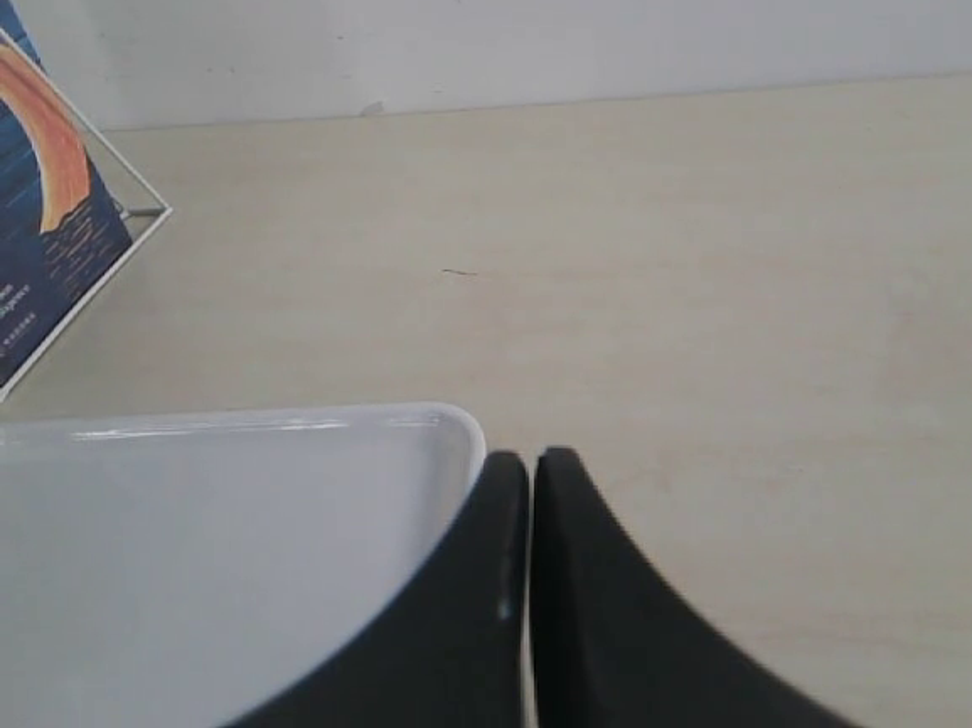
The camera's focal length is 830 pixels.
Question for the scene: gripper goes 290 mm ahead in its facing direction — is the white tray at (221, 560) still beyond it? Answer in JSON. Answer: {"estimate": false}
wrist view, how much up or down to line the jaws with the white tray at (221, 560)? (in millimetres) Answer in JSON. Use signs: + is up. Answer: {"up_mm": -143}
The white tray at (221, 560) sideways from the fingers: how far? (in millimetres) Answer in JSON. Use signs: + is left. Answer: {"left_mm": 122}
